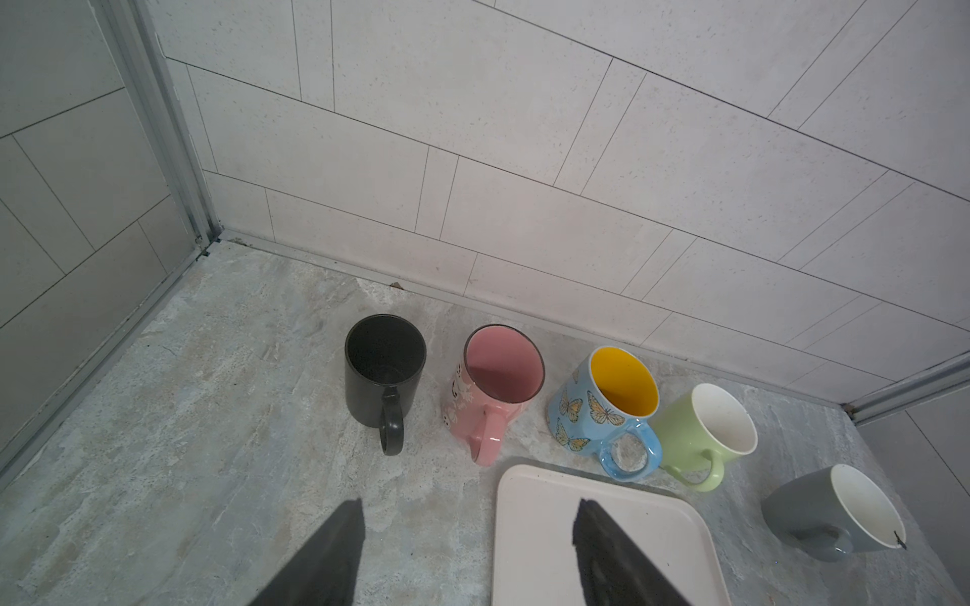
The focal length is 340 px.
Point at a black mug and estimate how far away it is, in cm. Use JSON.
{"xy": [385, 352], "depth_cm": 39.4}
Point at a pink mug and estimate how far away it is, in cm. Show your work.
Pixel: (500, 377)
Opposite edges: (457, 437), (523, 333)
Apparent size = √((523 - 457)² + (437 - 333)²) = 123 px
Real size ≈ 13.2 cm
Depth = focal length · real size / apparent size = 340 · 13.2 / 123 = 36.5 cm
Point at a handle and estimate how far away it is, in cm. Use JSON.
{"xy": [392, 417], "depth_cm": 31.9}
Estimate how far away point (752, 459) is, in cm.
50.7
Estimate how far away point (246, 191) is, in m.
0.475
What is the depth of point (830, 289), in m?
0.489
